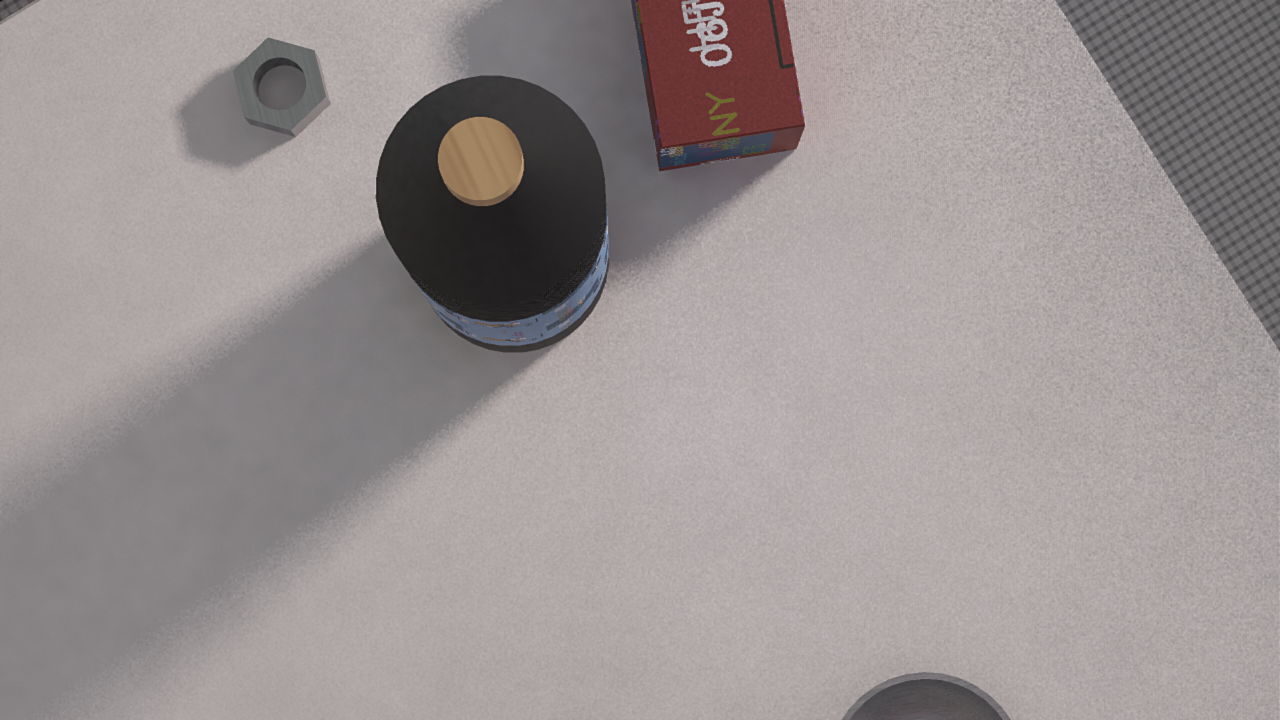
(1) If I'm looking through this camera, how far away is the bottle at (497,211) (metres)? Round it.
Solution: 1.1 m
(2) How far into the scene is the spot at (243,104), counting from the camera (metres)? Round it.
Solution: 1.3 m
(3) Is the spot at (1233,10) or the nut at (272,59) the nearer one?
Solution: The nut at (272,59)
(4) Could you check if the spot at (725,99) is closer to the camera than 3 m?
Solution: Yes
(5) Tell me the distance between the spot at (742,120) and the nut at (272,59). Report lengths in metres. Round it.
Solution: 0.2 m
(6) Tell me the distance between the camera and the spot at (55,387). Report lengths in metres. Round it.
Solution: 1.3 m
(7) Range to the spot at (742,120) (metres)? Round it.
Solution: 1.3 m
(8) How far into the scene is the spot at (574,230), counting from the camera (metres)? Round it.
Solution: 1.1 m
